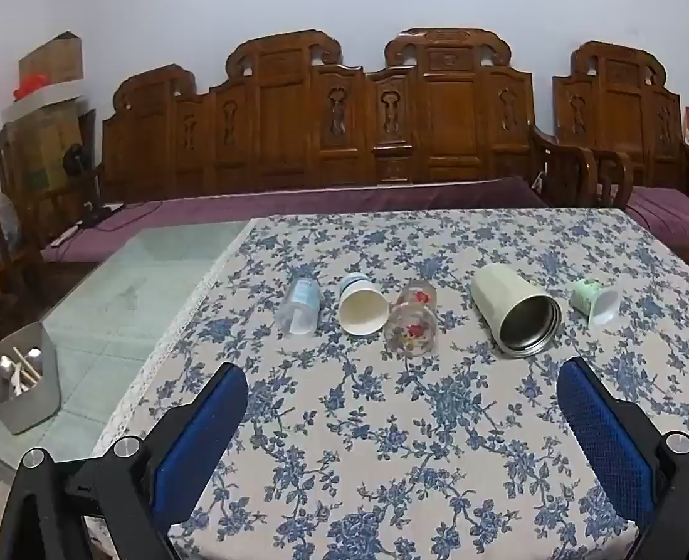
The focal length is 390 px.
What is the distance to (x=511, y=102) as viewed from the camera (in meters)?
1.351

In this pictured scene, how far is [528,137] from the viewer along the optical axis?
138.1cm

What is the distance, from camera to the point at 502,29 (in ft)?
4.138

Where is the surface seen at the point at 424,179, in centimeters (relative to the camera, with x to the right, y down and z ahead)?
(32.2, -41.2, 150.8)

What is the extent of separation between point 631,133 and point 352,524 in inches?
71.36

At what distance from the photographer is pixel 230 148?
1.606 m

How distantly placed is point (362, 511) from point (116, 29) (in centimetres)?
227.0

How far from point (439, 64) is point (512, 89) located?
1.055ft

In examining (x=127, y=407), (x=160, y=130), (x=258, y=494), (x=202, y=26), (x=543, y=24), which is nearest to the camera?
(x=258, y=494)

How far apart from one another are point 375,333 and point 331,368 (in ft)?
0.285

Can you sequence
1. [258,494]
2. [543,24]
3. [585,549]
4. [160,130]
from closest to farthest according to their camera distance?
[585,549] < [258,494] < [543,24] < [160,130]

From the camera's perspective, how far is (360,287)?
0.527 metres

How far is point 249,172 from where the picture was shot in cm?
162.3

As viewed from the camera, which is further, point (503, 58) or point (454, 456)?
point (503, 58)

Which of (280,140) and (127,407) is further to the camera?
(280,140)

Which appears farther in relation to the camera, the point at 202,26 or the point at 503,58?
the point at 202,26

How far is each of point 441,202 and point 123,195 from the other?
1.602m

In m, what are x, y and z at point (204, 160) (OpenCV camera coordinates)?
(-0.665, -0.536, 1.643)

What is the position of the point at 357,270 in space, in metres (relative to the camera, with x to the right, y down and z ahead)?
(0.024, -0.017, 0.696)

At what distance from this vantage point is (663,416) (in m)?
0.314

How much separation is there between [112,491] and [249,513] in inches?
12.42

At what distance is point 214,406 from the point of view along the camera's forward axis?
0.100 m

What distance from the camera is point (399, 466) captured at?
35.0 cm
